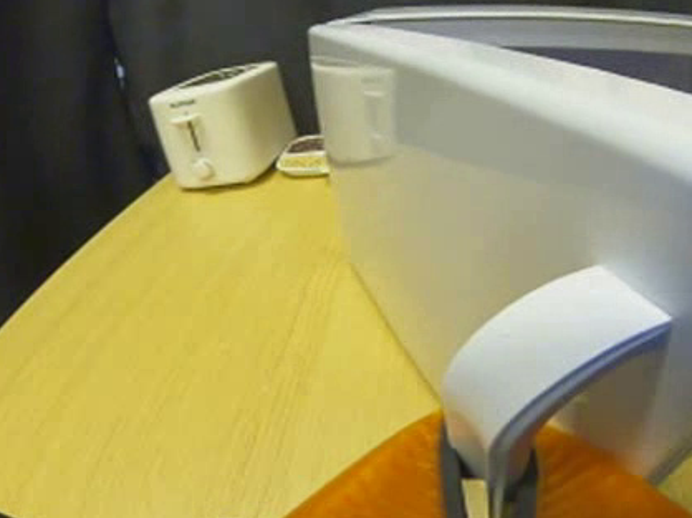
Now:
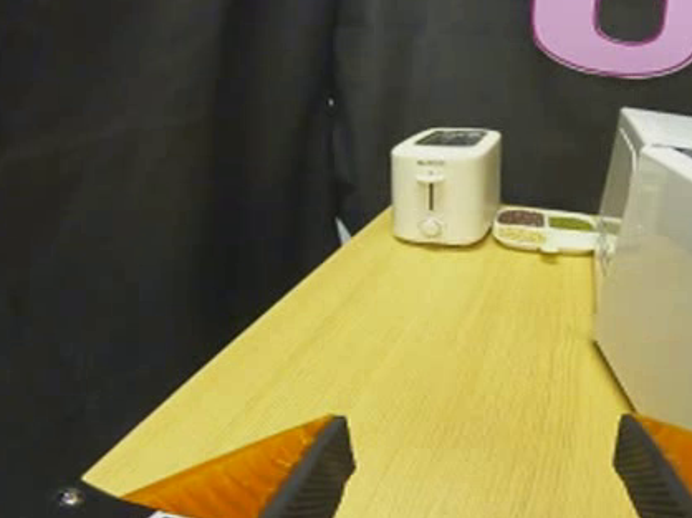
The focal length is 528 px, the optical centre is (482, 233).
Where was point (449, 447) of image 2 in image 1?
[176, 396]
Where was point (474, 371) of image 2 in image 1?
[219, 313]
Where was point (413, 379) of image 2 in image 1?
[157, 330]
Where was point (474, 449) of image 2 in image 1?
[200, 396]
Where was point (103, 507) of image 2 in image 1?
on the gripper
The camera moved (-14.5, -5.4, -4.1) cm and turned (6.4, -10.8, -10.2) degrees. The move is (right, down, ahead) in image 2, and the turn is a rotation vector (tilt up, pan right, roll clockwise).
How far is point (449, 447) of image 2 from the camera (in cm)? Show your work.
In image 1: (176, 396)
Lens distortion: too large to triangulate
Depth by eye ≈ 36.2 cm
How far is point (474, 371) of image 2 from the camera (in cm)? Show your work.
In image 1: (219, 313)
Lens distortion: too large to triangulate
Depth by eye ≈ 45.9 cm
